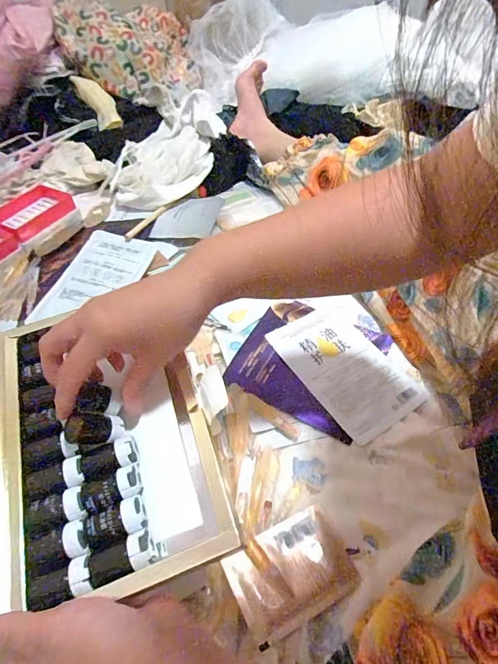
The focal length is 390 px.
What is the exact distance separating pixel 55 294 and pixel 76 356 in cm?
30.2

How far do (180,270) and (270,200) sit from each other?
1.407ft

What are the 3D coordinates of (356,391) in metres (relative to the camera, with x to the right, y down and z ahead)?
(0.119, 0.066, 0.435)

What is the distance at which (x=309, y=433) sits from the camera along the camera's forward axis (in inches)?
15.89

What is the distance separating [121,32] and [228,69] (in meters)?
0.27

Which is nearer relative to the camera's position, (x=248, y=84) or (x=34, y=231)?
(x=34, y=231)

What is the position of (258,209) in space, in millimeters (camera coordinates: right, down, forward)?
(15, -201, 644)

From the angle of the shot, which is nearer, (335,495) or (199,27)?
(335,495)

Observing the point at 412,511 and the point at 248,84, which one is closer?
the point at 412,511

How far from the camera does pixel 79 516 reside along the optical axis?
253 mm

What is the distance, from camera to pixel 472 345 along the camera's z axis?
15.07 inches

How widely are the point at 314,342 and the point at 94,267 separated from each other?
0.32m

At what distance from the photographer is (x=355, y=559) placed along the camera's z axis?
0.33 metres

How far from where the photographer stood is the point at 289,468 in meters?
0.38

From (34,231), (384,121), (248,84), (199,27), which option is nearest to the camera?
(34,231)

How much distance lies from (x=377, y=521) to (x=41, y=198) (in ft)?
2.23

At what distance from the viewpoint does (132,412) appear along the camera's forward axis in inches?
11.71

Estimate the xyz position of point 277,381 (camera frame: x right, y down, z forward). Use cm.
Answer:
(3.2, 5.5, 43.7)

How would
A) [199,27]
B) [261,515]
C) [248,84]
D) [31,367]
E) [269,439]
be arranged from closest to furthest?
[31,367], [261,515], [269,439], [248,84], [199,27]

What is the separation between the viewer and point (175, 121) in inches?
29.31

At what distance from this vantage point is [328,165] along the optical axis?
59.4 centimetres

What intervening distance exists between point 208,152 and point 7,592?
65.7 cm

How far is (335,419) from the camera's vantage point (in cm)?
41.3
